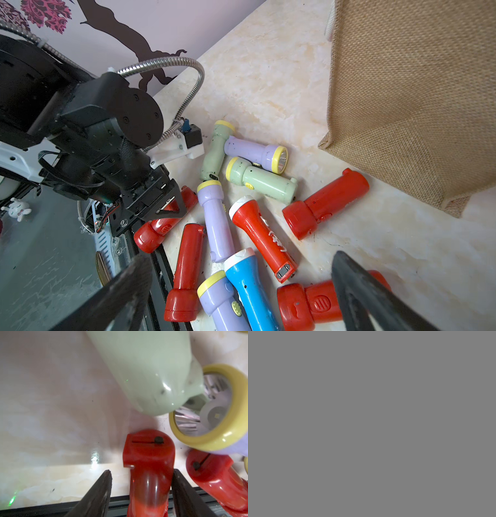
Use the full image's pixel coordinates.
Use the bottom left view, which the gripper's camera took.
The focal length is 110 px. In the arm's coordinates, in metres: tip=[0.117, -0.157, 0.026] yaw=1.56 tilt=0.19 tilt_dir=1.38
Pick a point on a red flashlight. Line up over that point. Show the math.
Red flashlight: pixel (149, 457)
Spot straight below the gripper: (139, 477)
Offset right in the image ≈ 0.004 m
Offset up in the image ≈ 0.036 m
Image right, in the arm's axes = (cos(yaw), sin(yaw)) = (cos(1.56), sin(1.56)) = (0.011, 1.000)
Image up, in the arm's axes = (-sin(yaw), cos(yaw)) = (-1.000, 0.011)
Move = offset right × image right + offset up × image up = 0.004 × (0.011, 1.000) + 0.036 × (-1.000, 0.011) = (-0.036, 0.004) m
Goal = tip + move = (0.117, -0.157) + (-0.036, 0.004) = (0.081, -0.153) m
Distance to move = √((-0.036)² + 0.004²) = 0.036 m
Lined up to begin with (within 0.02 m)? 0.036 ≥ 0.02, so no
